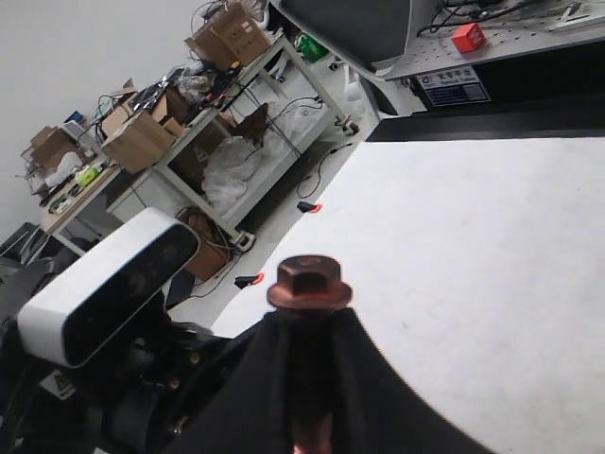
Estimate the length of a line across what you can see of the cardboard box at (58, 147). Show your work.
True span ≈ 30.9 cm
Opposite edges: (41, 165), (69, 137)
Span in the image = √((69 − 41)² + (165 − 137)²) = 40 px
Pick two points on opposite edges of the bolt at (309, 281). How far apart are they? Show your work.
True span ≈ 1.2 cm
Opposite edges: (309, 310), (310, 256)
Span in the image = √((310 − 309)² + (310 − 256)²) = 54 px
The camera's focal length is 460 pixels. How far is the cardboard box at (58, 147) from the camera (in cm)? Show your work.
Distance from the camera = focal length × true span ÷ span in the image = 460 × 30.9 ÷ 40 = 355.4 cm
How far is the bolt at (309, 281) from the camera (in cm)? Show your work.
Distance from the camera = focal length × true span ÷ span in the image = 460 × 1.2 ÷ 54 = 10.2 cm
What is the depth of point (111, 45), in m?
3.73
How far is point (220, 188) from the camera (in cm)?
274.3
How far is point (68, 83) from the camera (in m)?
3.68
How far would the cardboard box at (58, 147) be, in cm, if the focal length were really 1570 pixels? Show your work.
Distance from the camera = focal length × true span ÷ span in the image = 1570 × 30.9 ÷ 40 = 1212.8 cm
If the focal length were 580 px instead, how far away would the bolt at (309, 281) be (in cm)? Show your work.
Distance from the camera = focal length × true span ÷ span in the image = 580 × 1.2 ÷ 54 = 12.9 cm
